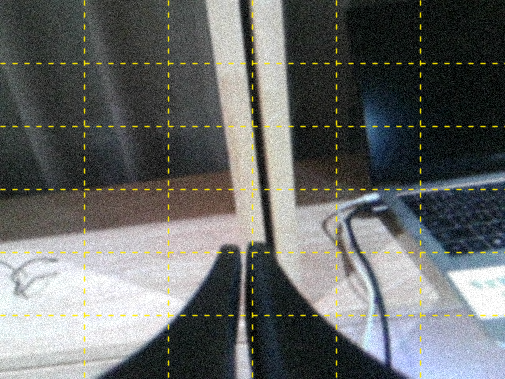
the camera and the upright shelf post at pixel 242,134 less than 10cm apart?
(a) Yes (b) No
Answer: (b)
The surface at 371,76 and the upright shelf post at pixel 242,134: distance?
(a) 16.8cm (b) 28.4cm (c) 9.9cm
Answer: (b)
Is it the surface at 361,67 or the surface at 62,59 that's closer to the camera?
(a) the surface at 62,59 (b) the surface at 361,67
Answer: (b)
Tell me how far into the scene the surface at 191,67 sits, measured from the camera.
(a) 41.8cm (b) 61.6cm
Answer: (b)
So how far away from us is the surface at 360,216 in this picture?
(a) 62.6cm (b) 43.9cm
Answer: (b)
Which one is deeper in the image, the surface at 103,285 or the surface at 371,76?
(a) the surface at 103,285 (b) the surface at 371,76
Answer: (b)
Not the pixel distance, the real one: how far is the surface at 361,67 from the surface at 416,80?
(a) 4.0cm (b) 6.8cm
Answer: (b)
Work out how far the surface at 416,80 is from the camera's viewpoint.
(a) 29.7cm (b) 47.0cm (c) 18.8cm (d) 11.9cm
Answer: (b)
